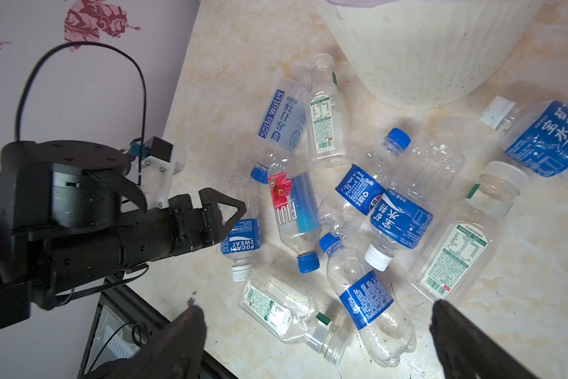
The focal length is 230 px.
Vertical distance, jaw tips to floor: 256 mm.
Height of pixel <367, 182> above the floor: 54 mm.
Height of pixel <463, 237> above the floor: 60 mm.
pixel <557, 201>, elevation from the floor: 0 mm.
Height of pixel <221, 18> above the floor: 0 mm.
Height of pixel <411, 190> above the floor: 59 mm.
